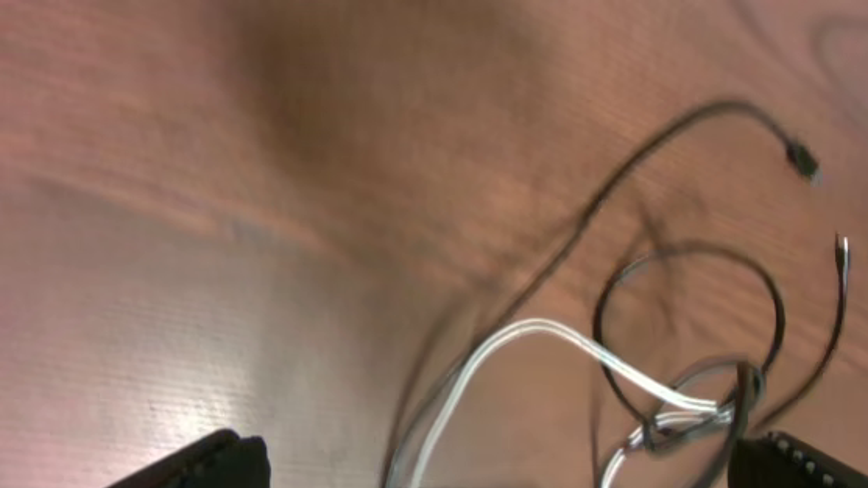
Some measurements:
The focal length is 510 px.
1. In this wrist-cam shot, is the small plug at (801,158) right of the fingers? True or false?
true
2. Ignoring left-right and up-down, how far ahead of the fingers along the tool axis is the small plug at (801,158)? Tell me briefly.
Approx. 326 mm.
